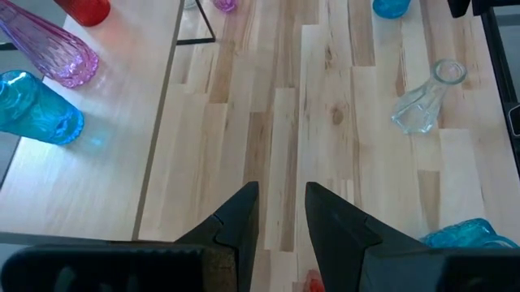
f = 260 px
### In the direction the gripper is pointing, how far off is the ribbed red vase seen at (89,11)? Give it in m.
0.338 metres

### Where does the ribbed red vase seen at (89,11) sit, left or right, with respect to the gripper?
left

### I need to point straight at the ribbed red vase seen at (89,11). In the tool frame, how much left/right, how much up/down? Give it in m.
left: 0.269 metres and up: 0.115 metres

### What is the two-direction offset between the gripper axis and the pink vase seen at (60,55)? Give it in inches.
left: 10.7 inches and up: 2.1 inches

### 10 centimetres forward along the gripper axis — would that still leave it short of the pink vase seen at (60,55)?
yes

